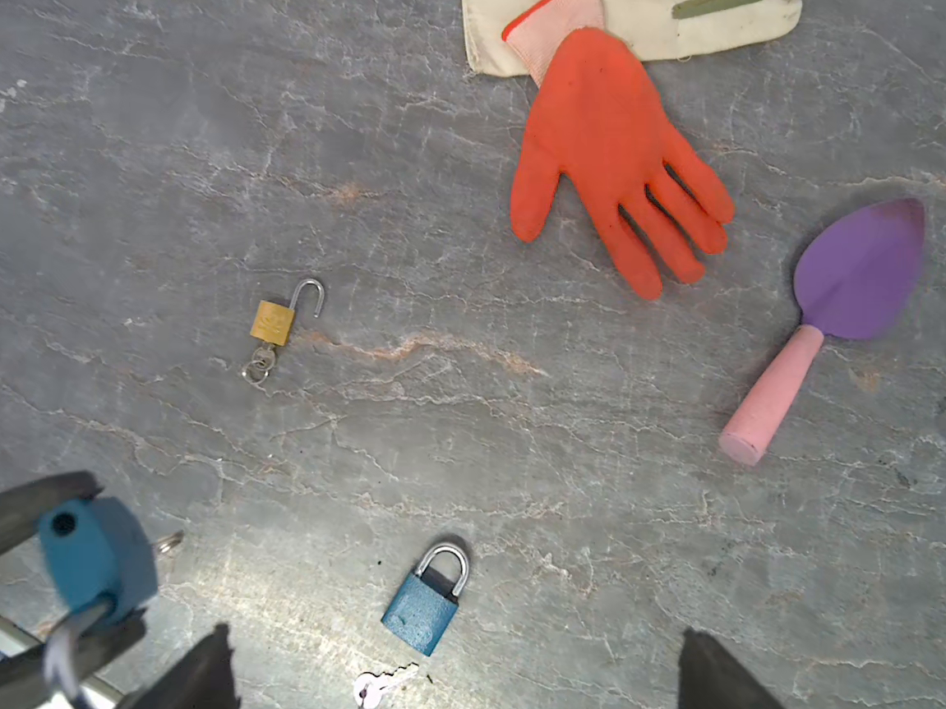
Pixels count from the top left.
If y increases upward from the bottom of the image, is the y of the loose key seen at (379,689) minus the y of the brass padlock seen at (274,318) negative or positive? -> negative
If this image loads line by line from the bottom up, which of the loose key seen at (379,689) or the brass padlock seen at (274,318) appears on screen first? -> the loose key
